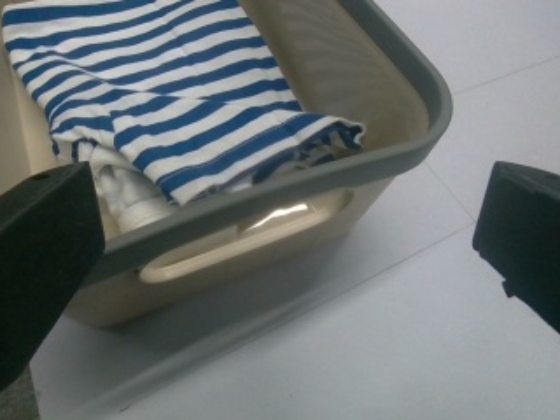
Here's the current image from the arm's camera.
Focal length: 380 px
The beige basket near (382, 95) has a depth from the camera of 19 centimeters.
The spot at pixel (461, 282) has a depth from the camera of 22 centimeters.
The spot at pixel (357, 18) has a depth from the camera of 19 centimeters.
The spot at pixel (254, 228) has a depth from the camera of 16 centimeters.
